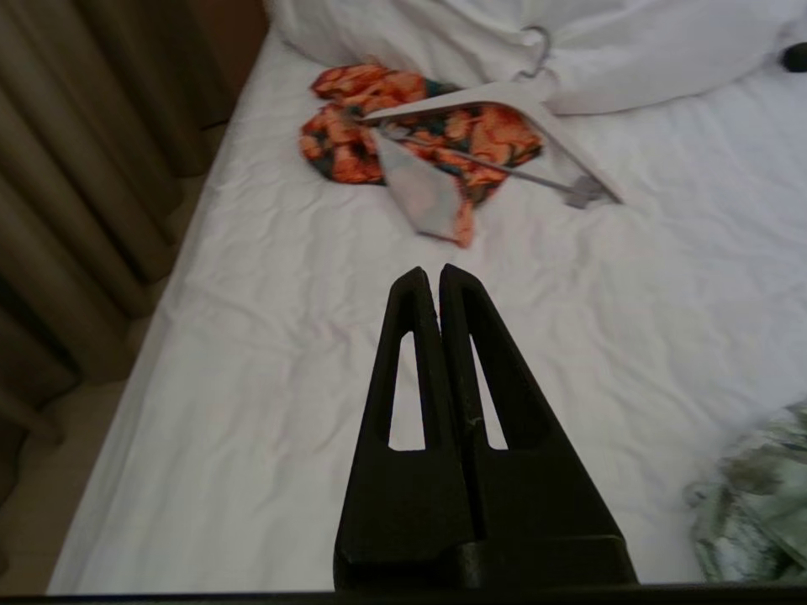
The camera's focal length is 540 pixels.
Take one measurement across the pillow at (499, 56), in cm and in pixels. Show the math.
Actual size: about 81.7 cm
Edges: (309, 56), (765, 56)
Apparent size = 765 - 309 = 456 px
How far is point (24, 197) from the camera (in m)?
1.198
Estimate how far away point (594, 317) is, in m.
0.656
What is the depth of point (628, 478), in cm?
52.8
